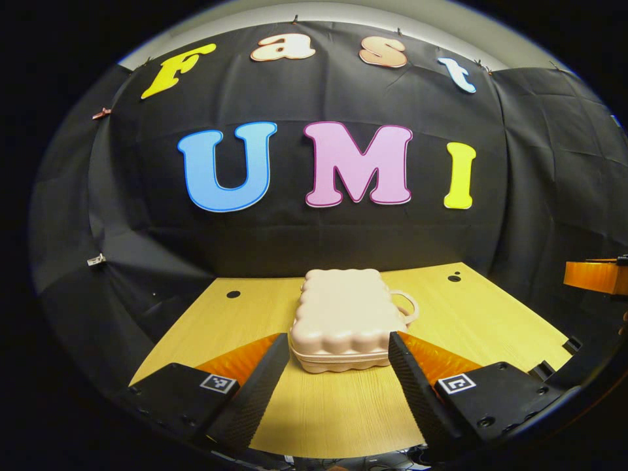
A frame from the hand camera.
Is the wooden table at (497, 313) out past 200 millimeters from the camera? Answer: Yep.
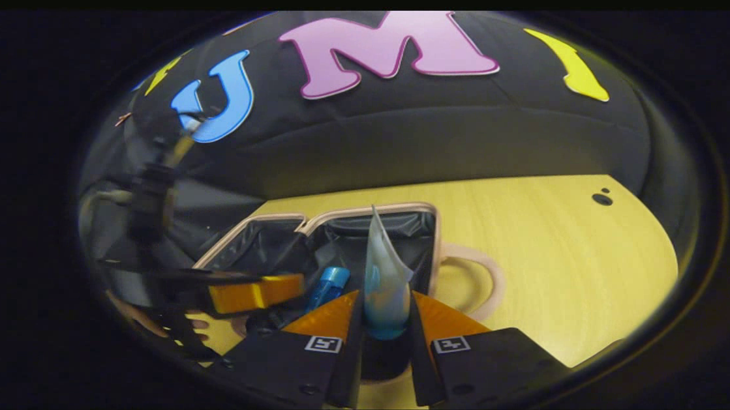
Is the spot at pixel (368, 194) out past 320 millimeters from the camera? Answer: Yep.
